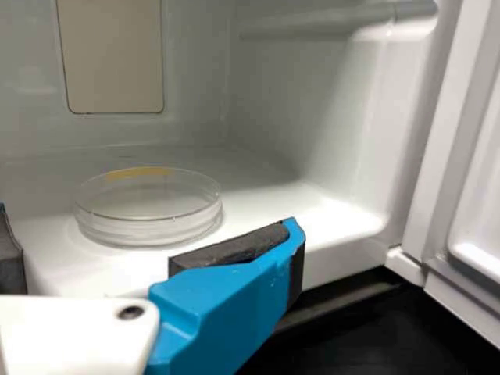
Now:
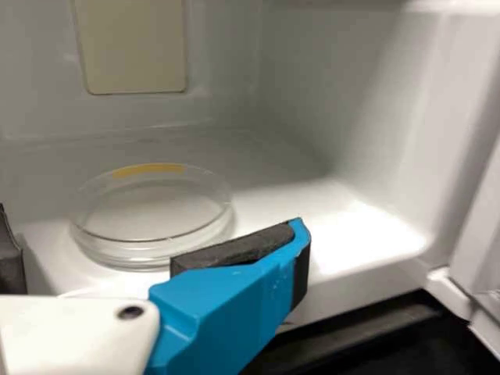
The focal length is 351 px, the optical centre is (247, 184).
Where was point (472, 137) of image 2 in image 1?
[411, 132]
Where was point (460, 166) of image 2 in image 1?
[404, 156]
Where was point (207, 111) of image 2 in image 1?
[182, 130]
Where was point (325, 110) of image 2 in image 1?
[292, 124]
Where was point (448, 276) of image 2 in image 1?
[403, 252]
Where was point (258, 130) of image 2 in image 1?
[230, 148]
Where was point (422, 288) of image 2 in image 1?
[382, 265]
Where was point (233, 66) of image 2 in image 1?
[206, 91]
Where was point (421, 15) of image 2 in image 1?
[366, 43]
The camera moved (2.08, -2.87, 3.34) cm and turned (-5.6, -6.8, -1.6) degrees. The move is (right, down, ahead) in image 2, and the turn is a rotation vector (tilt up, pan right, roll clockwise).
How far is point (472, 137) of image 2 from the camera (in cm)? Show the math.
Match in image 1: (411, 132)
Lens distortion: small
Without the rotation = (411, 132) rotated by (5.6, 6.8, 1.6) degrees = (471, 97)
Disparity in y = 97 − 137 = -40 px
Pixels from centre = 97 − 184 = -87 px
Depth = (focal length × move down − pixels from centre × move ahead) ÷ disparity = (351 × (-2.87) − (-87) × 3.34) ÷ (-40) = (-1007.37 − (-290.58)) ÷ (-40) = -716.79 ÷ (-40) = 17.9 cm
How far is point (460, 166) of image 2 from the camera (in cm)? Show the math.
Match in image 1: (404, 156)
Lens distortion: small
Without the rotation = (404, 156) rotated by (5.6, 6.8, 1.6) degrees = (461, 123)
Disparity in y = 123 − 166 = -43 px
Pixels from centre = 123 − 184 = -61 px
Depth = (focal length × move down − pixels from centre × move ahead) ÷ disparity = (351 × (-2.87) − (-61) × 3.34) ÷ (-43) = (-1007.37 − (-203.74)) ÷ (-43) = -803.63 ÷ (-43) = 18.7 cm
